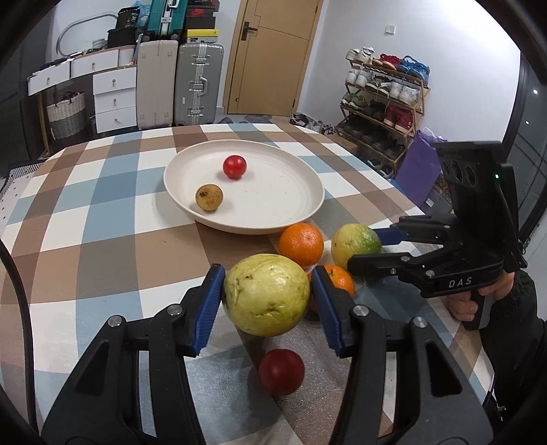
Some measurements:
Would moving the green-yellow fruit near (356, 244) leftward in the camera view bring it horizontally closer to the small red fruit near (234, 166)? Yes.
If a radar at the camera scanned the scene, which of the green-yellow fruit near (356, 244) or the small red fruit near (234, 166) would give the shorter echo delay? The green-yellow fruit.
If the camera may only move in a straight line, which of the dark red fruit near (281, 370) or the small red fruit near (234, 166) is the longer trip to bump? The small red fruit.
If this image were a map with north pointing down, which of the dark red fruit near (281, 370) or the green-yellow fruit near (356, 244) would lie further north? The dark red fruit.
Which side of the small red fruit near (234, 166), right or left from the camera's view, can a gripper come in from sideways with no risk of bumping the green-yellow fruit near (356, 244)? Left.
